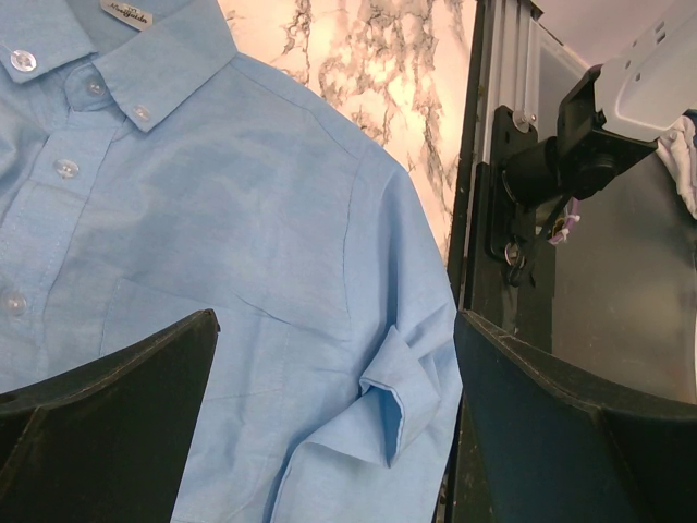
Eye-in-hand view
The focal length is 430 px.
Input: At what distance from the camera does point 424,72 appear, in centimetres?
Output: 45.9
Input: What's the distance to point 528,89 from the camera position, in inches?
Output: 22.2
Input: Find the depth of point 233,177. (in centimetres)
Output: 30.1
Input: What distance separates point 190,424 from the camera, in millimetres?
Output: 126
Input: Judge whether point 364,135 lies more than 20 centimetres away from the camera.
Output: Yes.
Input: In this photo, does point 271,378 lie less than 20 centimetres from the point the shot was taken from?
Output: No.
